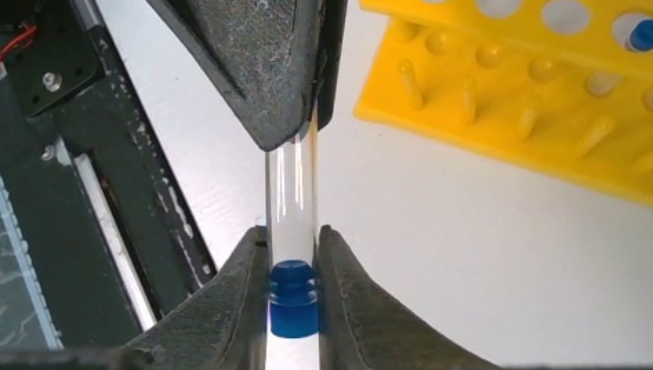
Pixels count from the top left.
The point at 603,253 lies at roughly 34.2 cm from the camera.
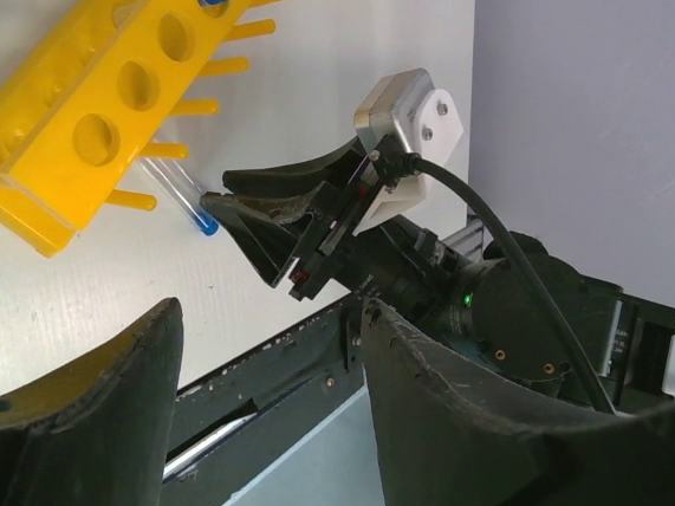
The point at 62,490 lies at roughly 6.1 cm from the camera.
